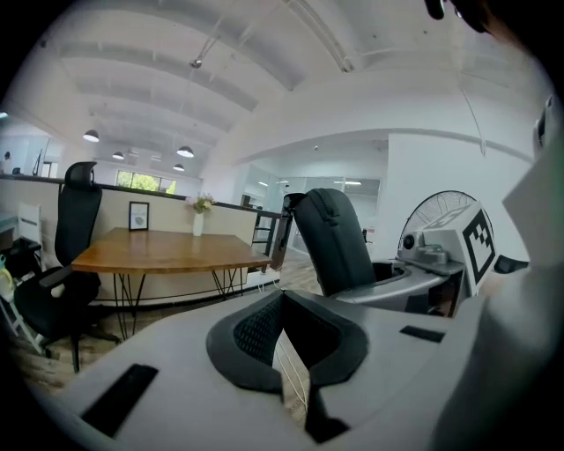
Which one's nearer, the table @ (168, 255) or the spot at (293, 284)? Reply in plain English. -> The table @ (168, 255) is closest.
